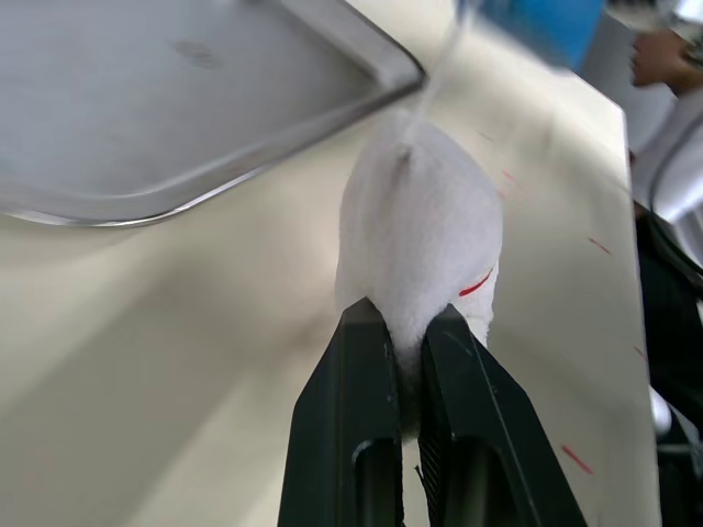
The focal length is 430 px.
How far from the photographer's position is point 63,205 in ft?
0.437

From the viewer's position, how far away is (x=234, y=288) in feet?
0.519

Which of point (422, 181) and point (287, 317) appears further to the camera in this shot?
point (287, 317)

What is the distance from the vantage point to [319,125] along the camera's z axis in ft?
0.795

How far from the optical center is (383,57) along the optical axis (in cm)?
33.5

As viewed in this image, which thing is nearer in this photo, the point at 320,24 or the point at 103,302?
the point at 103,302

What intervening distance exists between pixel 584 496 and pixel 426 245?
163mm

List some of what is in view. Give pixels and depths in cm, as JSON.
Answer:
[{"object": "toy", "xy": [423, 231], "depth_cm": 7.5}]

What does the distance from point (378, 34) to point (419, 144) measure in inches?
11.90

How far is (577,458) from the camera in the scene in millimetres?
185

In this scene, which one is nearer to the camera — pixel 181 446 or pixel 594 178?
pixel 181 446

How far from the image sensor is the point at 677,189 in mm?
833

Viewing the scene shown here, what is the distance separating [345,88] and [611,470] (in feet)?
0.880

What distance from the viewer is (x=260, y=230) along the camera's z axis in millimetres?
181

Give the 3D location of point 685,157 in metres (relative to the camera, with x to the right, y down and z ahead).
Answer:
(0.637, -0.202, 0.819)

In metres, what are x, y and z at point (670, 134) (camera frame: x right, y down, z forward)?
(0.621, -0.252, 0.837)

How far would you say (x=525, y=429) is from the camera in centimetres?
6.1

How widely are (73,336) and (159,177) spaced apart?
0.248ft
